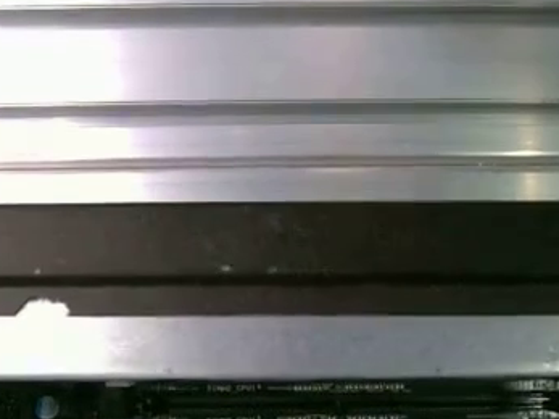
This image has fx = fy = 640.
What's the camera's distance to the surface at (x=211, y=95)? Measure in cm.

25.6 cm

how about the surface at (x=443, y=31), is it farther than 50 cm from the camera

no

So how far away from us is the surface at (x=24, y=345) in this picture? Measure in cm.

6.7 cm

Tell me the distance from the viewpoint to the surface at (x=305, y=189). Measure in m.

0.255 m

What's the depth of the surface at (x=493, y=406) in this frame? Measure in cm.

20.1 cm

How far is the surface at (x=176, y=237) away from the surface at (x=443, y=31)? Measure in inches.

8.6 in

